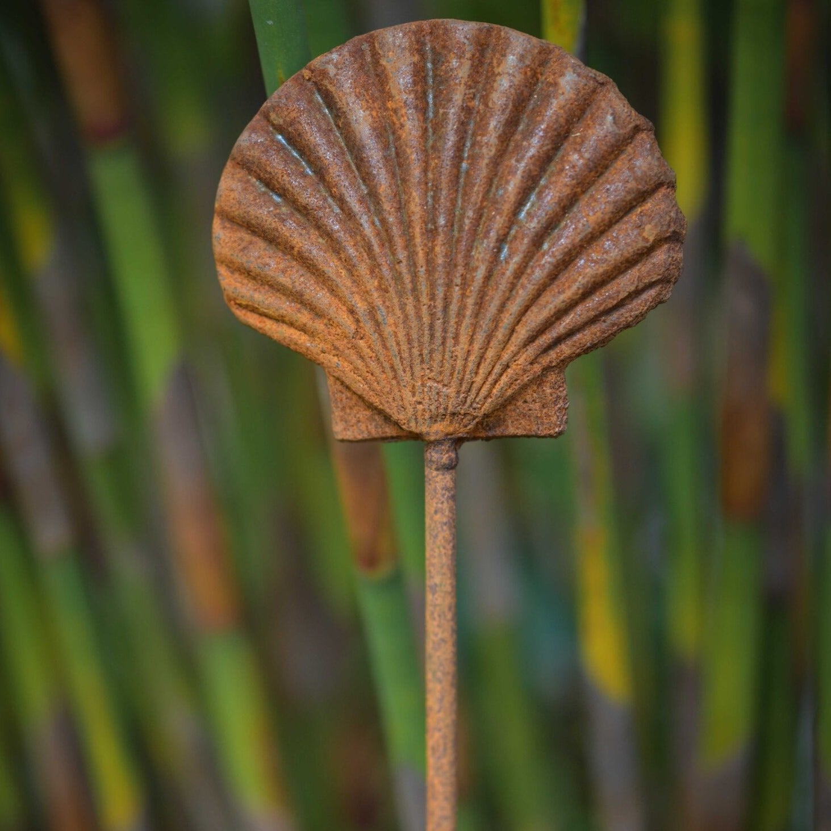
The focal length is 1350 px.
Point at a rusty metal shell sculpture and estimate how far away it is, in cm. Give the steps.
Position in the image: (446, 226)
Edges: (213, 236), (682, 216)
Size in the image = √((682 - 213)² + (236 - 216)²) = 469 px
Actual size ≈ 8.5 cm
Distance = focal length · actual size / size in the image = 1350 · 8.5 / 469 = 24.5 cm
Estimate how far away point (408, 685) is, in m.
0.301
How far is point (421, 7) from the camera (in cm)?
33.8
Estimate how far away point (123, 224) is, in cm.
31.9
